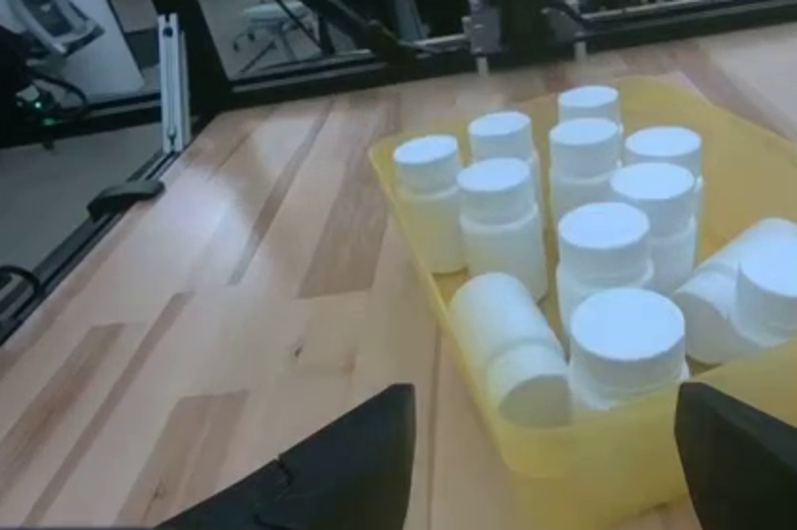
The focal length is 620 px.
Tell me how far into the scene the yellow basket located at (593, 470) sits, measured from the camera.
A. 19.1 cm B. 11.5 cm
A. 19.1 cm
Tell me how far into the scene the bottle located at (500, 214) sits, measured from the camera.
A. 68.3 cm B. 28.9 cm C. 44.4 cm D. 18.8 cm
B. 28.9 cm
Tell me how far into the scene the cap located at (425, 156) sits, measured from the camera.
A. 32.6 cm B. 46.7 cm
A. 32.6 cm
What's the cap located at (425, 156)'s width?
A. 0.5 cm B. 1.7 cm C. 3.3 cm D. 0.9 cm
C. 3.3 cm
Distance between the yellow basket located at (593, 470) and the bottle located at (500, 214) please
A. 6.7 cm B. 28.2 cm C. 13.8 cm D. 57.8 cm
C. 13.8 cm
